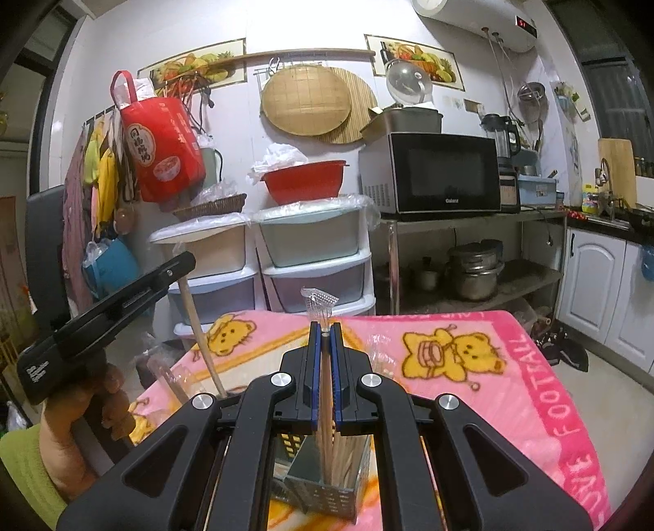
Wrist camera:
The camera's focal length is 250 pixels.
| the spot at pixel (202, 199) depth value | 713mm |
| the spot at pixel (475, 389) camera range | 322mm |
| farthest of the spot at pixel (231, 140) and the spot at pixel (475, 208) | the spot at pixel (231, 140) |
